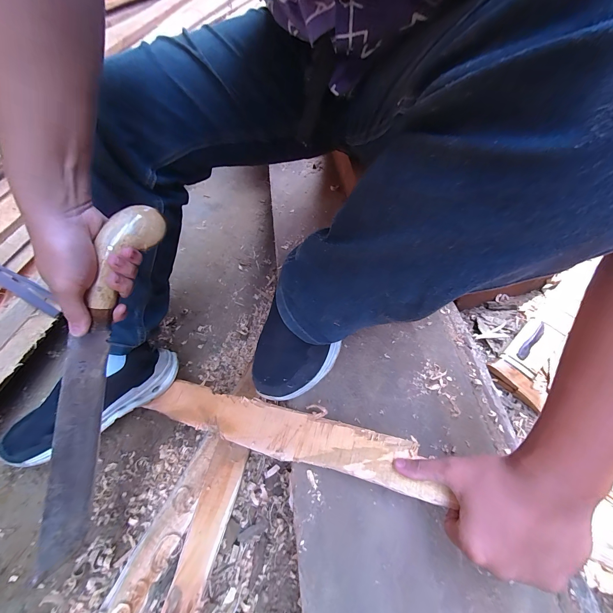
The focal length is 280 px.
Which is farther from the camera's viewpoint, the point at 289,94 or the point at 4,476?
the point at 4,476

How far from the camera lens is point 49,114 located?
231 millimetres

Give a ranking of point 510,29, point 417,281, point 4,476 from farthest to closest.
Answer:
point 4,476
point 417,281
point 510,29

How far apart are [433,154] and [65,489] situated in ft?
1.534

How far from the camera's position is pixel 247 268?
2.539 feet

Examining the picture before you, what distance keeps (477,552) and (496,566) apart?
0.016 meters

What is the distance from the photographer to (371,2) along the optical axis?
23.0 cm

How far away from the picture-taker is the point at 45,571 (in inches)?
12.82

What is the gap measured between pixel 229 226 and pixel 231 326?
1.043ft

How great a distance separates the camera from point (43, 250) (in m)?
0.251

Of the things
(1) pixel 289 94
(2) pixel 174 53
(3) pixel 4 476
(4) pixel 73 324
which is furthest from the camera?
(3) pixel 4 476

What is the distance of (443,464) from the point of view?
10.48 inches

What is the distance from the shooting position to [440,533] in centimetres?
30.5

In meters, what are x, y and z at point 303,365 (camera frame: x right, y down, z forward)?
(-0.005, 0.083, 0.398)

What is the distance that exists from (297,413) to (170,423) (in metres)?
0.323

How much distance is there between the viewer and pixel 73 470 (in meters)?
0.316

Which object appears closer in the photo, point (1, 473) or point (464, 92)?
point (464, 92)

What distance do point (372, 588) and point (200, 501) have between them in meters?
0.301

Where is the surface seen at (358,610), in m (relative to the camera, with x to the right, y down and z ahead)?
(0.051, 0.296, 0.276)

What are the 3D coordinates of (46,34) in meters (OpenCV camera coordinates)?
(-0.198, -0.207, 0.215)

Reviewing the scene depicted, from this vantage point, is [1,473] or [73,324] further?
[1,473]

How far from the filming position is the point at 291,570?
1.341ft

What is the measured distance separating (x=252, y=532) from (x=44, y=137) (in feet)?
1.842
